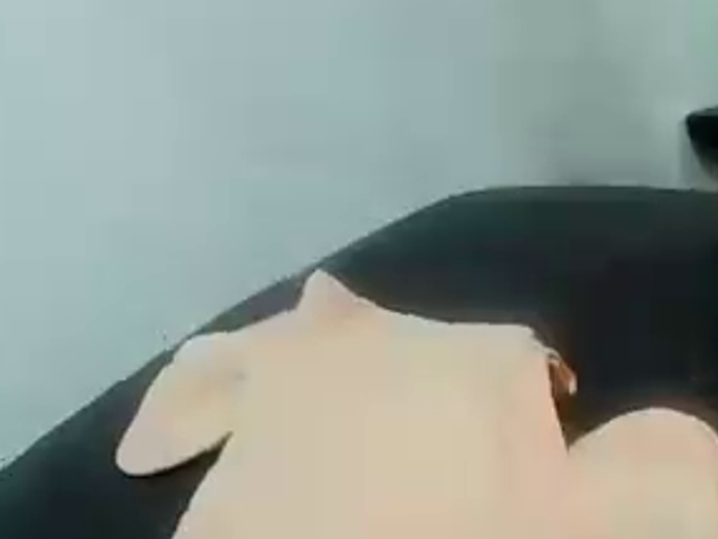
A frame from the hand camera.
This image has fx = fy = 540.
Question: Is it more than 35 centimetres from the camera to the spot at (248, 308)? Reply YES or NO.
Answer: YES

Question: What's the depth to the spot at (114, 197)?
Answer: 59.4 centimetres

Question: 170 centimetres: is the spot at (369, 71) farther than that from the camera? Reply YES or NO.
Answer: NO

